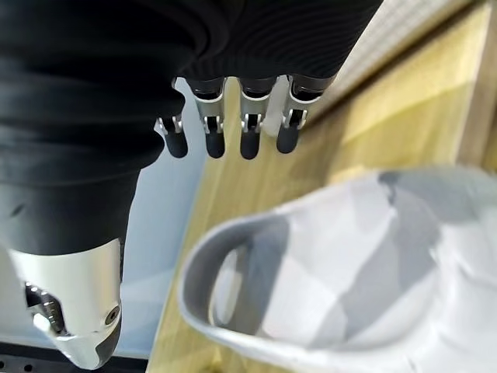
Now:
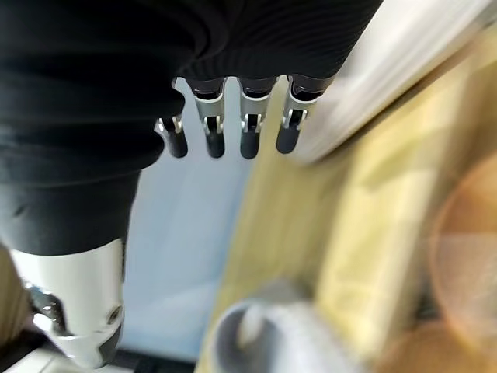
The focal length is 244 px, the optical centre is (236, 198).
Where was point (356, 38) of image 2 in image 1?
on the gripper
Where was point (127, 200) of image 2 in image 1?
on the gripper
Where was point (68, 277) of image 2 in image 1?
on the gripper
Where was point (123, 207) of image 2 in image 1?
on the gripper
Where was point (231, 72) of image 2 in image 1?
on the gripper
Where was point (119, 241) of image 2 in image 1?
on the gripper
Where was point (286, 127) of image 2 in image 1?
on the gripper
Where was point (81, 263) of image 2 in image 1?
on the gripper
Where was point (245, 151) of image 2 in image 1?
on the gripper
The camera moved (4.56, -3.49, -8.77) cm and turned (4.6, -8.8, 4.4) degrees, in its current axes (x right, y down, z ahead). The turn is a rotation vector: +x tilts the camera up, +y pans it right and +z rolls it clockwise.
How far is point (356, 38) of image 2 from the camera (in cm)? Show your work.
Match in image 1: it moves with the camera, so can't triangulate
Estimated depth: about 7.0 cm
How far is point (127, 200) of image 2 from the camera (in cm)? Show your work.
Match in image 1: it moves with the camera, so can't triangulate
Estimated depth: about 7.0 cm
